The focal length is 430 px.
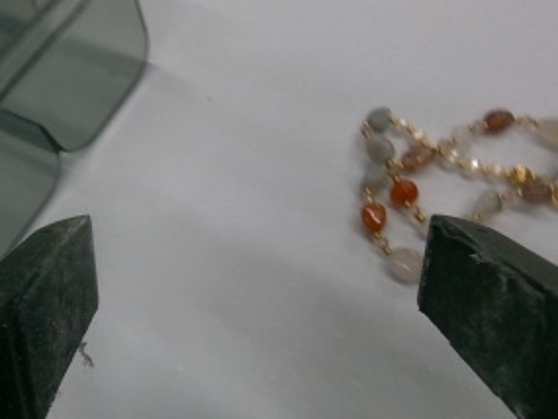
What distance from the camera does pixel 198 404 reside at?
11.9cm

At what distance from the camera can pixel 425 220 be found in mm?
145

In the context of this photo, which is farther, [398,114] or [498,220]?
[398,114]

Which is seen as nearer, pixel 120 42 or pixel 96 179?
pixel 96 179

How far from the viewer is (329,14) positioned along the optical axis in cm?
19.6

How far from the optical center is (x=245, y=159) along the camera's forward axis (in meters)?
0.159

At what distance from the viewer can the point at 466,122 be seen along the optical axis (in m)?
0.164

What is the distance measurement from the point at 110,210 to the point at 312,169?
0.075 m

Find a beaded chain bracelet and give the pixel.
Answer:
[476, 167]

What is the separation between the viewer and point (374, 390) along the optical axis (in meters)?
0.121

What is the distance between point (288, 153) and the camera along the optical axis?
16.0cm

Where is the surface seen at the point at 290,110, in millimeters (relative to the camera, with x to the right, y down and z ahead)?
(4, -39, 170)

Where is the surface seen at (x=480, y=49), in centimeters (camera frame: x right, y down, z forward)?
(7.9, -6.4, 18.1)

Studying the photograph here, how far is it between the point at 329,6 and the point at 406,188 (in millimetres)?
102

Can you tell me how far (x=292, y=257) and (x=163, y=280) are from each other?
43 mm

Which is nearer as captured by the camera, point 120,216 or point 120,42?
point 120,216

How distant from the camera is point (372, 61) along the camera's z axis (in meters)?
0.181

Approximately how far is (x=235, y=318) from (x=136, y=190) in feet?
0.202
